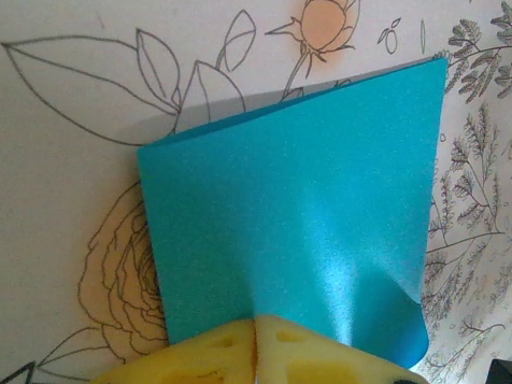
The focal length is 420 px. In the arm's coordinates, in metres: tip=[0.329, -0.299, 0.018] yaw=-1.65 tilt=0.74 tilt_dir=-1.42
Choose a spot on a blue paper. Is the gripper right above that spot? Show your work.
Blue paper: pixel (287, 207)
Where the gripper would land: (251, 334)
Error right in the picture ≈ 0.008 m
Error up in the picture ≈ 0.030 m
Picture right, in the arm's axes = (cos(yaw), sin(yaw)) = (cos(-1.65), sin(-1.65)) = (-0.079, -0.997)
Picture up, in the arm's axes = (-sin(yaw), cos(yaw)) = (0.997, -0.079)
Move = error right × picture right + error up × picture up = 0.008 × (-0.079, -0.997) + 0.030 × (0.997, -0.079) = (0.029, -0.010) m
New position = tip + move = (0.329, -0.299) + (0.029, -0.010) = (0.358, -0.309) m
Distance to move = √(0.029² + (-0.010)²) = 0.031 m
Lined up (within 0.02 m)? 0.031 ≥ 0.02, so no
